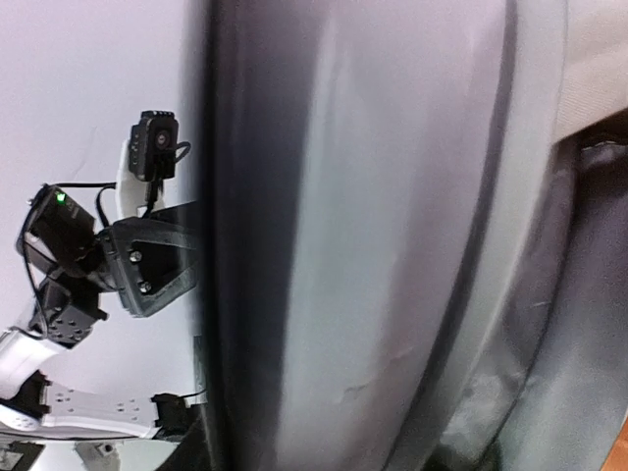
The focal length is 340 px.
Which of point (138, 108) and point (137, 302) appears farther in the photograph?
point (138, 108)

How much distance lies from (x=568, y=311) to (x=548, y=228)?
0.037 metres

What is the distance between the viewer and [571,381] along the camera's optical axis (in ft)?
0.339

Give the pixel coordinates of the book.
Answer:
[373, 235]

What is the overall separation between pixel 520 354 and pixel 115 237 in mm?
232

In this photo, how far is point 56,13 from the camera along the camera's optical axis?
35.7cm

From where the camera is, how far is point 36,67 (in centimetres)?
37.7

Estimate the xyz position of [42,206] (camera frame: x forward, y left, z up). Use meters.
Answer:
(0.219, 0.217, 0.024)

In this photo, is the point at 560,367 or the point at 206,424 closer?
the point at 206,424

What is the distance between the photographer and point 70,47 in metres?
0.394

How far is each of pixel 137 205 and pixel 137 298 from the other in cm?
8.4

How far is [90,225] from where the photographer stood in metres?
0.256

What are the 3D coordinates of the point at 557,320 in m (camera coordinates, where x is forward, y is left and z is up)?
(0.113, -0.106, -0.036)

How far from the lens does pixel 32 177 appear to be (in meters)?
0.438

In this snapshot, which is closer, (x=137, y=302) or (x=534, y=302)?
(x=534, y=302)

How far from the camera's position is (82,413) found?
0.415m

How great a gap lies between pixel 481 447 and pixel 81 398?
57.0 centimetres

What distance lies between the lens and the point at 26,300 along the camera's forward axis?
49.1 cm
